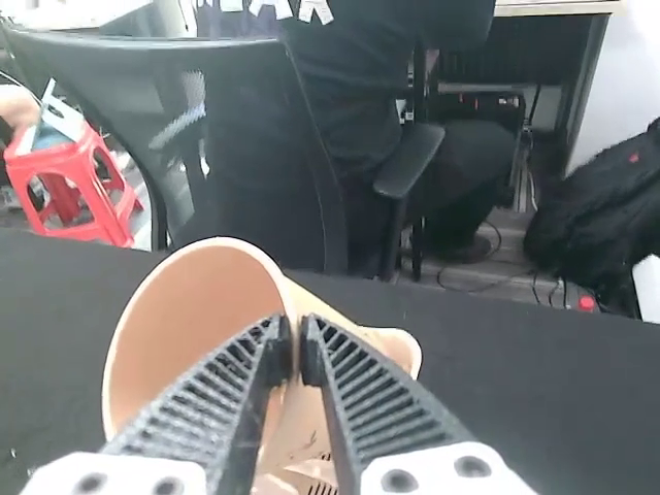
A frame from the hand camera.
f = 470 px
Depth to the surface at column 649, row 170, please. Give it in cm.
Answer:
103.7 centimetres.
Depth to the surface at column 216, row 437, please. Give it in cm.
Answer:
8.6 centimetres.
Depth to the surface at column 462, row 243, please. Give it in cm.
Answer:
139.0 centimetres.
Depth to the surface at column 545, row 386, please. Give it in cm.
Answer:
34.4 centimetres.
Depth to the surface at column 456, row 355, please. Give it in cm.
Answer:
37.3 centimetres.
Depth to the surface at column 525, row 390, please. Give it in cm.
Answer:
34.4 centimetres.
